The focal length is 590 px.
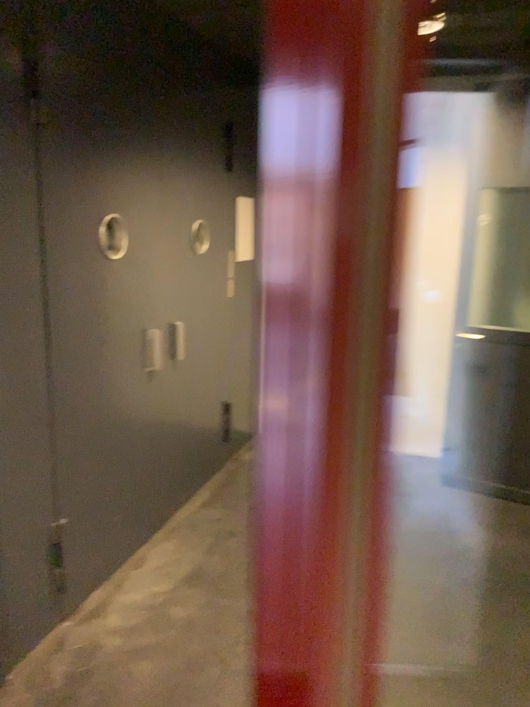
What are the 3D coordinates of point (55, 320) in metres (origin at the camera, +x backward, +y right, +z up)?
(-2.27, -0.80, 0.10)

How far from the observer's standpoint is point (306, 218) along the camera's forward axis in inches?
11.1

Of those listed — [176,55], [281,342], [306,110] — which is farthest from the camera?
[176,55]

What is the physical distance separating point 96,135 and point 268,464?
240cm

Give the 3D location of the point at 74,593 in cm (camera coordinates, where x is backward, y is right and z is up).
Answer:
(-253, -81, -106)

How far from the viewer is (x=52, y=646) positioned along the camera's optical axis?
2279 millimetres

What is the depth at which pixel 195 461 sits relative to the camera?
370 cm

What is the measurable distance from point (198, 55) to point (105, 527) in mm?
2523

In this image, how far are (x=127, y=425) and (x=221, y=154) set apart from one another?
5.84 feet

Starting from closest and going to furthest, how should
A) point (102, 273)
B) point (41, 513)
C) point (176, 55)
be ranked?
point (41, 513)
point (102, 273)
point (176, 55)

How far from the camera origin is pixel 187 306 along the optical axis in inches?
134

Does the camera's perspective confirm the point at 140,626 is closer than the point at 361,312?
No

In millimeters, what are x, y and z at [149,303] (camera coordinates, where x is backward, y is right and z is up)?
(-2969, -575, 210)

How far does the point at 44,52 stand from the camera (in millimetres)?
2074

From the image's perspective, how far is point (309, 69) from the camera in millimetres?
267

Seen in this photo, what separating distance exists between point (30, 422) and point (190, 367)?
4.61 ft

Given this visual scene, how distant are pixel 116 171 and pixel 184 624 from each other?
1934mm

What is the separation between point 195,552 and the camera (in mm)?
2979

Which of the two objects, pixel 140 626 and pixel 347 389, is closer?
pixel 347 389

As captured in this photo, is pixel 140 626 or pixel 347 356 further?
pixel 140 626

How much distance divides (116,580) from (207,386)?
53.7 inches

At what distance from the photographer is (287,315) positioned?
0.95 ft

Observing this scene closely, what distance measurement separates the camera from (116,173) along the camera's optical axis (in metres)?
2.59
